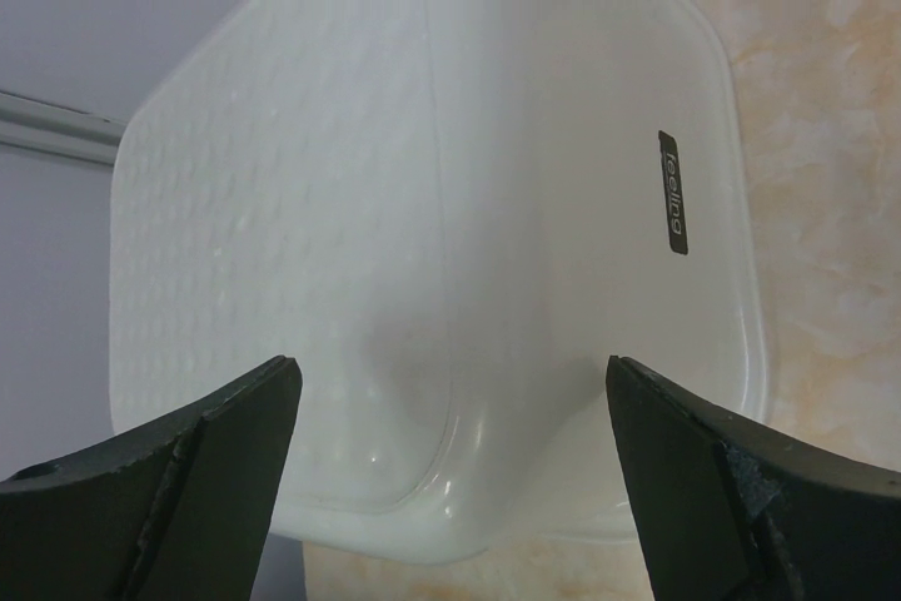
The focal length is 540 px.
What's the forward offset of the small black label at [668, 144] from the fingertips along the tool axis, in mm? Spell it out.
ninety-one millimetres
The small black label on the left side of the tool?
no
